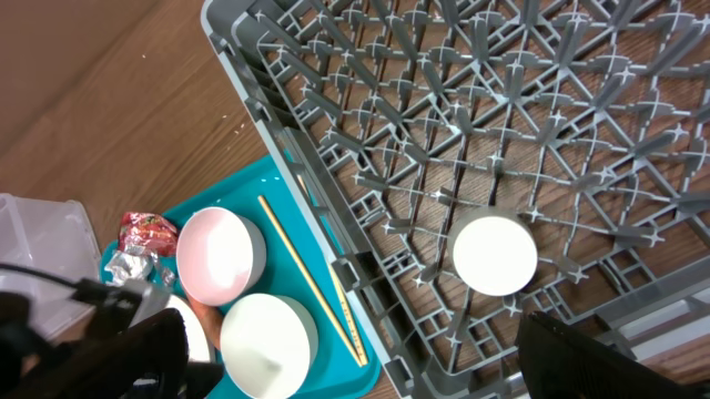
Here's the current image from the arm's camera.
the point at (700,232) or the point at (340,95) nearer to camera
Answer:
The point at (700,232)
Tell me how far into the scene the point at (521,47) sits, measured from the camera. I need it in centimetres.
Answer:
About 34.3 cm
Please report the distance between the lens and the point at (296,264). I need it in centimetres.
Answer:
About 44.5 cm
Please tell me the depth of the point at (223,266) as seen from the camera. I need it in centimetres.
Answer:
About 47.6 cm
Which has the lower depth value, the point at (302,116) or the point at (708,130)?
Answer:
The point at (708,130)
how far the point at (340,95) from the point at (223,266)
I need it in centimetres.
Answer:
About 26.8 cm
